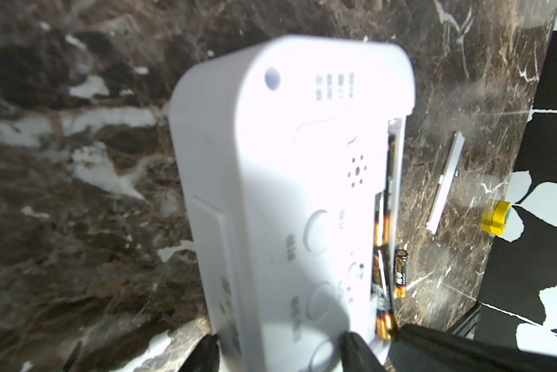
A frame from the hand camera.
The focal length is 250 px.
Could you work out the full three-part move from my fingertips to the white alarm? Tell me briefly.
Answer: Head 0.1 in right, 3.1 in up and 0.2 in back.
